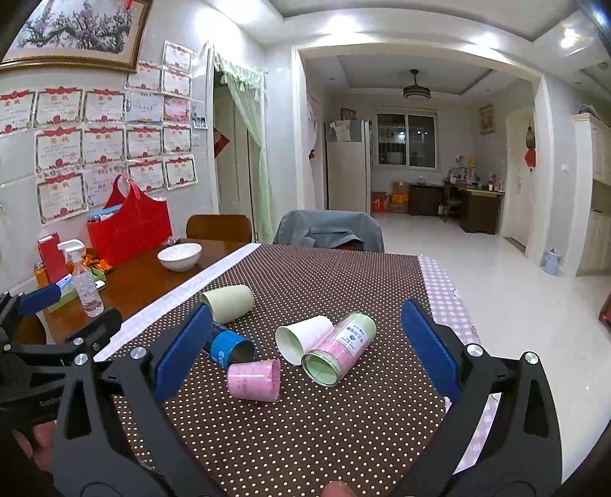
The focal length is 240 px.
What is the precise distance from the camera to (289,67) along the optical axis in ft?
6.873

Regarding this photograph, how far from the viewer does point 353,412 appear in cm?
25.6

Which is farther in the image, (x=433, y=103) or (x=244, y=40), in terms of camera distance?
(x=433, y=103)

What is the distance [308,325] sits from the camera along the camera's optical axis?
37.1 centimetres

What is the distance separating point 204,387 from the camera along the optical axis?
29.2 centimetres

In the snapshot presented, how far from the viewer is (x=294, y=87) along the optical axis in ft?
7.087

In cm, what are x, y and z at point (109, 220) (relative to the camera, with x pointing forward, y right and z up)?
(69.4, -77.6, 6.6)

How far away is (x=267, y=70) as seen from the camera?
214.4cm

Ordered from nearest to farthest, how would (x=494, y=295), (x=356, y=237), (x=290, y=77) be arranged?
1. (x=356, y=237)
2. (x=494, y=295)
3. (x=290, y=77)

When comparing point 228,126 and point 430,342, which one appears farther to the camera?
point 228,126

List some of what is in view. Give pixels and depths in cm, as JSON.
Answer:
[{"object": "pale green cup", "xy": [229, 303], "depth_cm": 44.7}, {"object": "small pink cup", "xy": [255, 380], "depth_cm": 26.9}, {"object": "white cup", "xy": [304, 338], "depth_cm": 33.9}]

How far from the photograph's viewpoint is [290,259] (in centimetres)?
78.3

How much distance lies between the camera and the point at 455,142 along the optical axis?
3.905m

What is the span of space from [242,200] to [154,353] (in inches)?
102.14

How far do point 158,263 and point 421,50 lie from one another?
295.8 cm

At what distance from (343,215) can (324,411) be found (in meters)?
0.908

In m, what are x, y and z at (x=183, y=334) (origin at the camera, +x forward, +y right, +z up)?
(0.080, -0.049, -0.039)

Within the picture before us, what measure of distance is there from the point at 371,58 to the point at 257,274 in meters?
3.455
